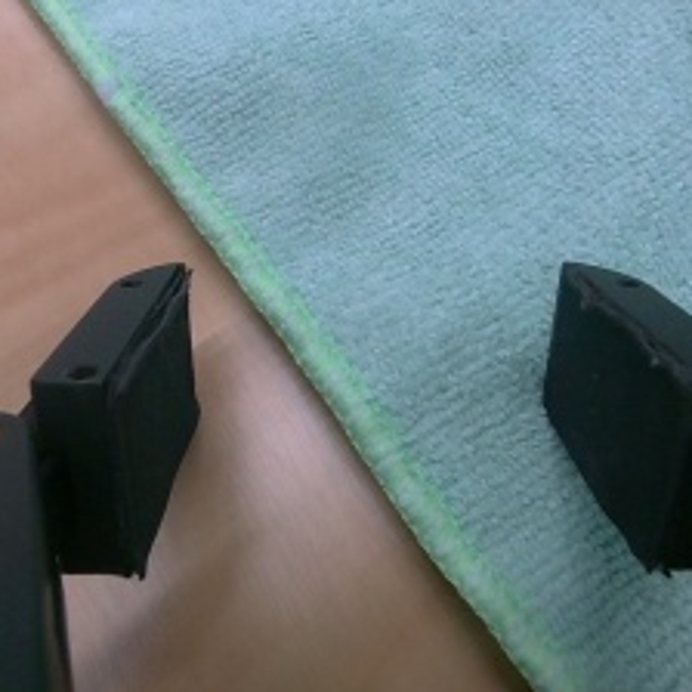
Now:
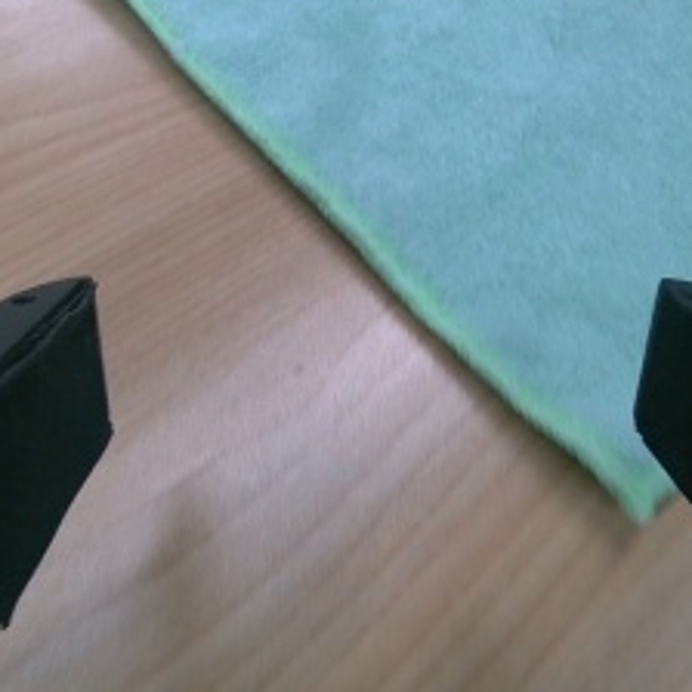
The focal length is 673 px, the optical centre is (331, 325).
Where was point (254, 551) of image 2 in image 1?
out of view
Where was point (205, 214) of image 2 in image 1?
hidden
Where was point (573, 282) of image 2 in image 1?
out of view
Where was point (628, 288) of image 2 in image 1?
out of view
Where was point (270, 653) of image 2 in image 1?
out of view
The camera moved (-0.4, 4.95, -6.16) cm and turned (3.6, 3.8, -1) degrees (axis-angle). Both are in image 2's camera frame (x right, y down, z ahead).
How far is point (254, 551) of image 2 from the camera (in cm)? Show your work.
Same point in image 1: out of view, so can't triangulate
Depth by eye ~ 13.2 cm
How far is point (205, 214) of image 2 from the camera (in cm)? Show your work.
Same point in image 1: hidden, so can't triangulate
Depth by eye ~ 16.7 cm
